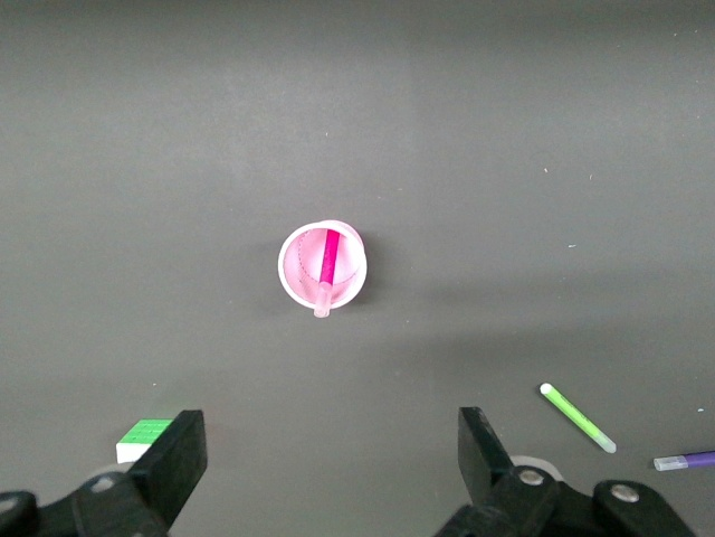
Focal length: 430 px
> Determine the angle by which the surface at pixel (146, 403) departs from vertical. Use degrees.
90
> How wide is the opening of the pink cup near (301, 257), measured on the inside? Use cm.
8.1
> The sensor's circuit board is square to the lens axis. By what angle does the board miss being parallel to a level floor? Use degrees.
10
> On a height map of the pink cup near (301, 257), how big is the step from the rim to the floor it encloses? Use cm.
9.5
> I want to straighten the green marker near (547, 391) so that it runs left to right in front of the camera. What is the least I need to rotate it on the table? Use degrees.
42
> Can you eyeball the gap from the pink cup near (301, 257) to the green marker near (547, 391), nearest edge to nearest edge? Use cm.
27.7
